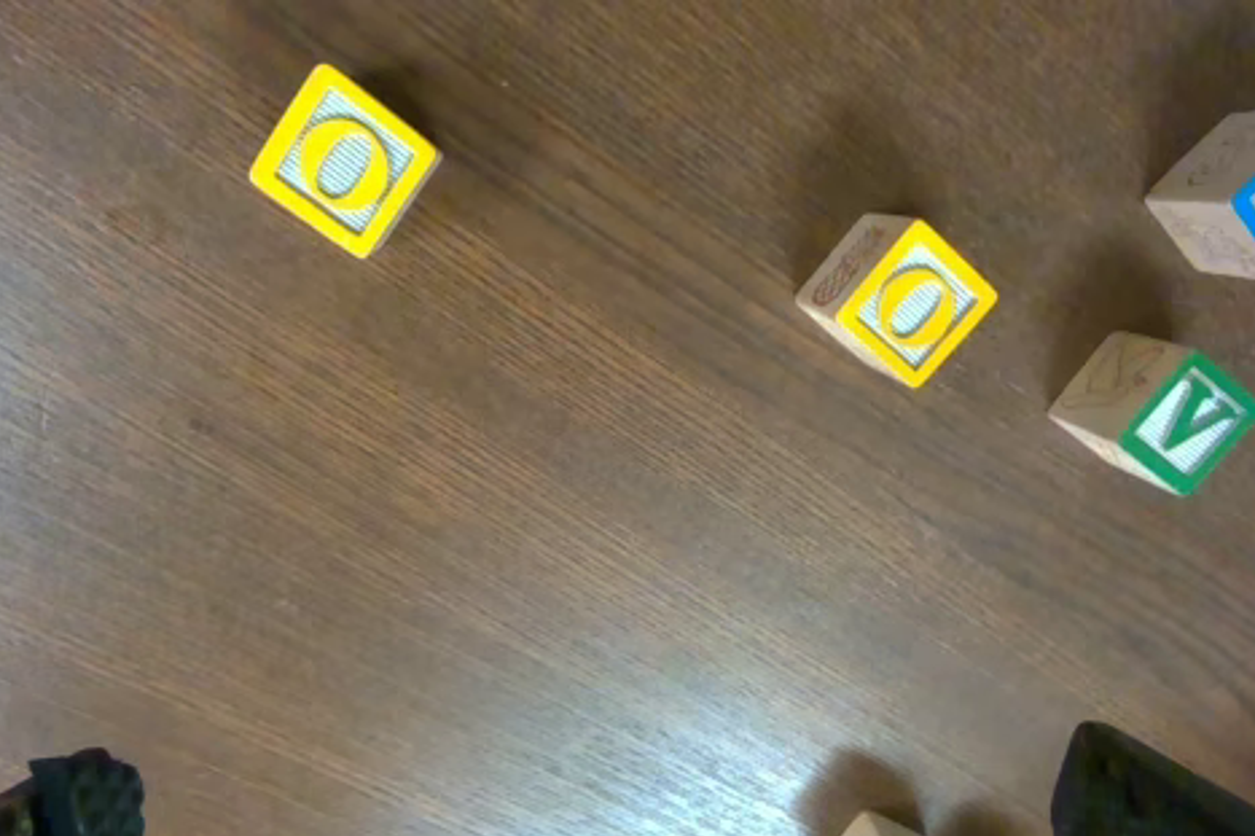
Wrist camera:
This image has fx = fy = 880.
Input: Measure the width of the partly cropped yellow block near (896, 294) from the image. Measure in centimeters.
Output: In reality, the partly cropped yellow block near (896, 294) is 3.9 cm wide.
Input: please estimate depth for the partly cropped yellow block near (896, 294)
Measure in centimeters.
Output: From where the picture was taken, the partly cropped yellow block near (896, 294) is about 21.0 cm away.
